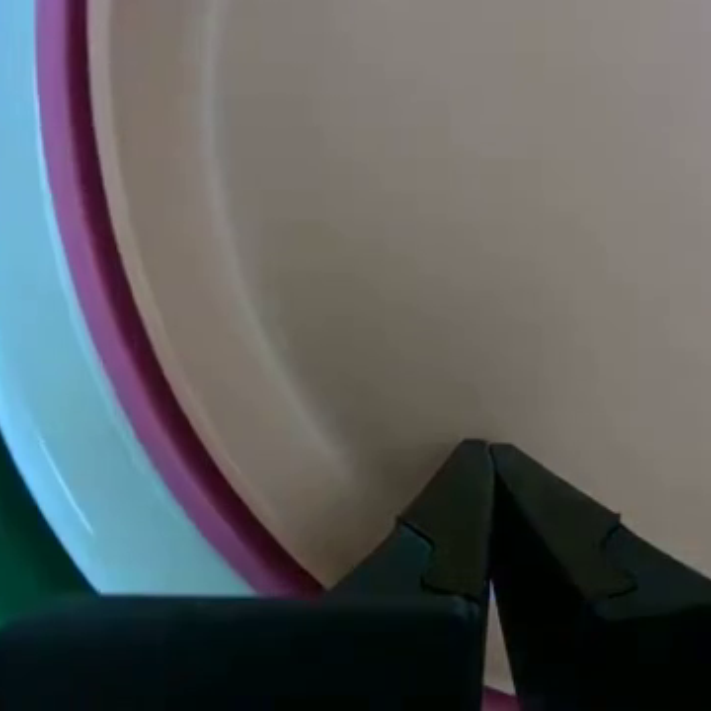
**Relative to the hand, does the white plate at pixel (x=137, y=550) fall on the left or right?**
Left, judging by the image.

